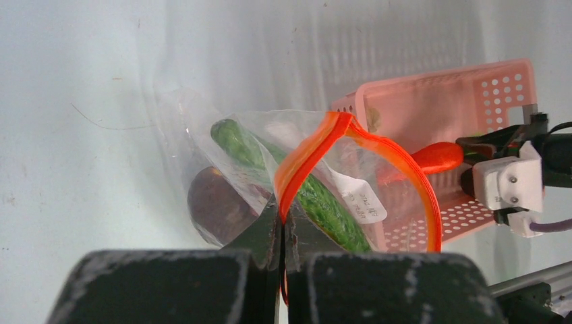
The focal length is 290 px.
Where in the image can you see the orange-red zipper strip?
(317, 144)

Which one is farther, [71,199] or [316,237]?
[71,199]

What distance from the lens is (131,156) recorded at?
0.308 metres

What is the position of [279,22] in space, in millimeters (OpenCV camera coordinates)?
(-11, -173, 359)

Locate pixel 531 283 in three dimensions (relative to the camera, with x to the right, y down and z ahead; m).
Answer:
(0.460, 0.229, 0.543)

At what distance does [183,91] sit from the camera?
0.324 meters

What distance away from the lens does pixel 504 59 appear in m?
0.501

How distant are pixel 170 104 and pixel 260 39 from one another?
132 millimetres

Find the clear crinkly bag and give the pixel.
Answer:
(203, 129)

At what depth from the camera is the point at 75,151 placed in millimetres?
291

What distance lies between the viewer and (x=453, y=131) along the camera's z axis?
18.27 inches

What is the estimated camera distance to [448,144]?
398 mm

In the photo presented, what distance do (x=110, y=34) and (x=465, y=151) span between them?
452 mm

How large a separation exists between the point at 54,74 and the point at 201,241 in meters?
0.226

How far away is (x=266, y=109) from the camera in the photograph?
35.8 centimetres

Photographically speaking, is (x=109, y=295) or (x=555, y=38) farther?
(x=555, y=38)

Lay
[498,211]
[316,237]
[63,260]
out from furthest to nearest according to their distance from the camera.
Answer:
1. [63,260]
2. [498,211]
3. [316,237]

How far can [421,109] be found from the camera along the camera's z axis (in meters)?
0.440

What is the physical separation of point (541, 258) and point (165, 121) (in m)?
0.712
